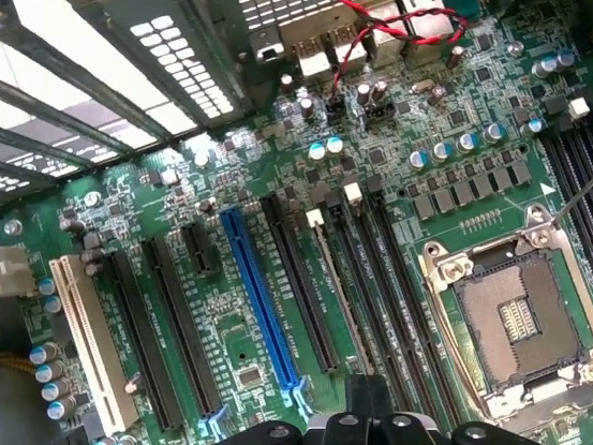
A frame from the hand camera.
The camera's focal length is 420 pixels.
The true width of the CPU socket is 7.8 cm.
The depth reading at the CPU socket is 21.2 cm.
